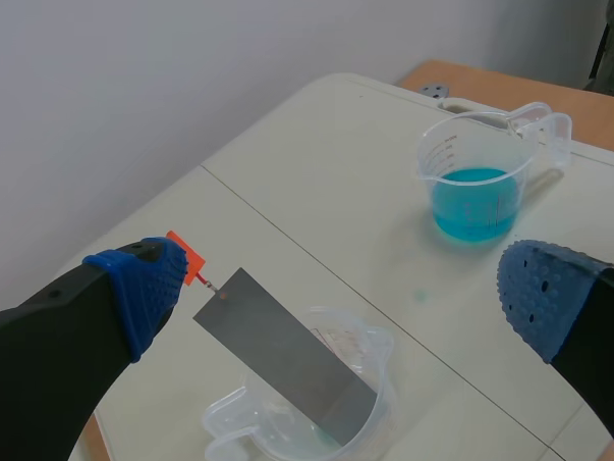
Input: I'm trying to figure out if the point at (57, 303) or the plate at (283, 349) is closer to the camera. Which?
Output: the point at (57, 303)
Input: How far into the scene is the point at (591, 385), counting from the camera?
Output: about 81 millimetres
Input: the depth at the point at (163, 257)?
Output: about 101 millimetres
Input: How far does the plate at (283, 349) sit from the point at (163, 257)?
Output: about 184 millimetres
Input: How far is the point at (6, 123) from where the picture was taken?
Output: about 553 millimetres
